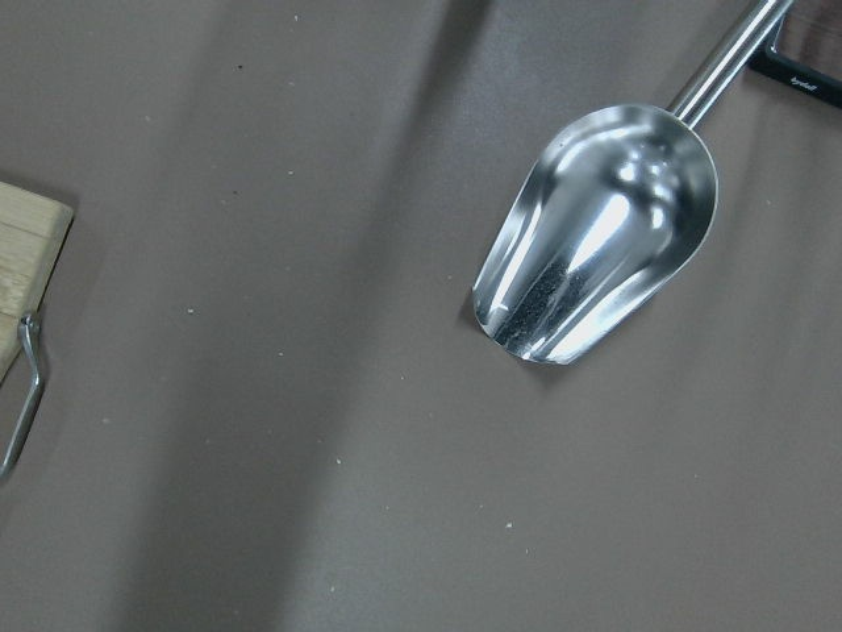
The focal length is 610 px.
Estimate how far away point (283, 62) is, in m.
0.35
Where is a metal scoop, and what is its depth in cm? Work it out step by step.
Pixel: (612, 211)
Opposite edges: (587, 115), (705, 233)
Apparent span = sqrt((705 - 587)**2 + (233 - 115)**2) = 167 px
True span ~ 8.7 cm
Depth = focal length * true span / apparent span = 610 * 8.7 / 167 = 31.8 cm
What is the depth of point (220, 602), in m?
0.33
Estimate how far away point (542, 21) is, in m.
0.36
